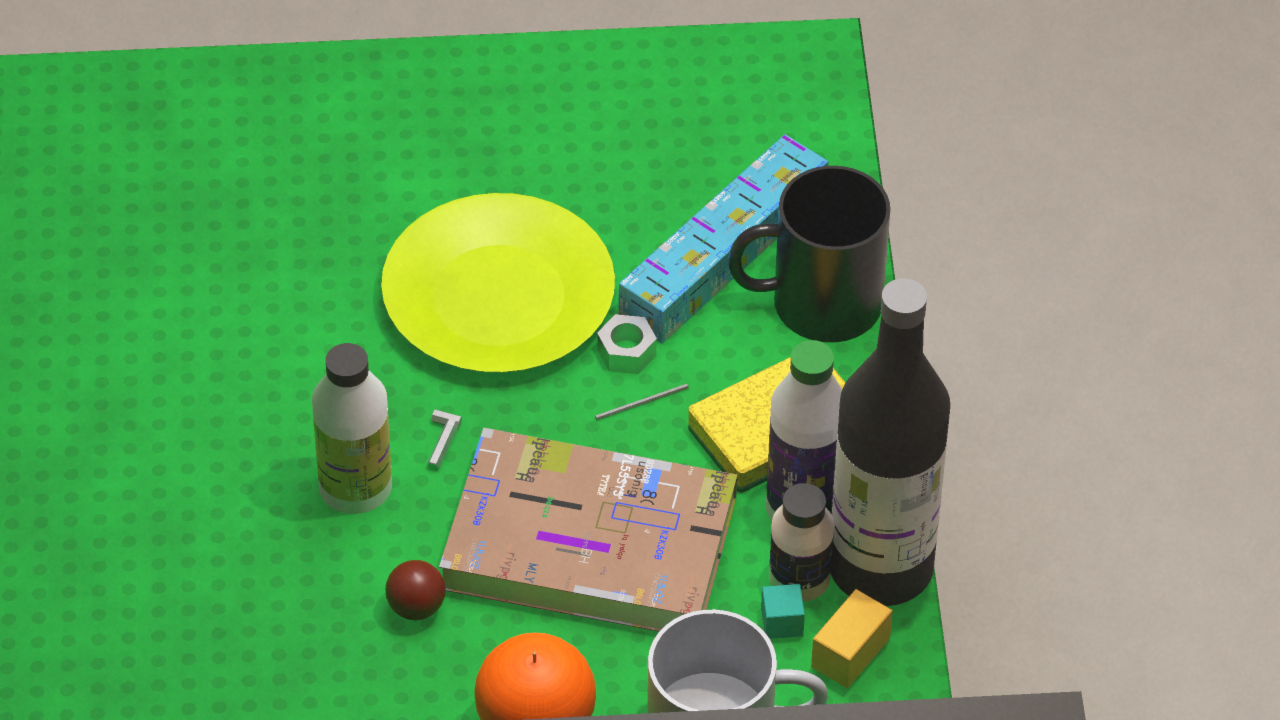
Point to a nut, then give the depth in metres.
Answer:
(623, 332), 3.259 metres

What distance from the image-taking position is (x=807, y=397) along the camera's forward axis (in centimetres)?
304.7

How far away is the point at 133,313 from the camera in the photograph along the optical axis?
3.28 metres

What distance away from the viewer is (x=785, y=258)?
10.574ft

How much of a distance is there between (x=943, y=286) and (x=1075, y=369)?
0.16 metres

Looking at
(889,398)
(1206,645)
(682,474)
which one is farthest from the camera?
(1206,645)

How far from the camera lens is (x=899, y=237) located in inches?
170.22

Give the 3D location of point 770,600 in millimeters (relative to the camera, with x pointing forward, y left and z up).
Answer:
(3084, -92, -170)

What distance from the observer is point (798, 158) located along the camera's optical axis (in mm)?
3331

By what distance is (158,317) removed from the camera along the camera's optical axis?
10.752 ft

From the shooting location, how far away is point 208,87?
134.82 inches

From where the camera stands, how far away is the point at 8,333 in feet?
10.72

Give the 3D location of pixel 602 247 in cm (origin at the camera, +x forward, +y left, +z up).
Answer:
(329.7, 2.8, 8.5)

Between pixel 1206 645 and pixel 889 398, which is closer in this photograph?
pixel 889 398

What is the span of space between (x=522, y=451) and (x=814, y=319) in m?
0.25

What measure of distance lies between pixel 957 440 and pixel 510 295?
971mm

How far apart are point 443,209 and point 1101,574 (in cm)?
99.5

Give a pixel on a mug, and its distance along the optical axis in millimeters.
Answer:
(825, 253), 3188 millimeters

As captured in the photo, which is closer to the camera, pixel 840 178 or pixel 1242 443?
pixel 840 178
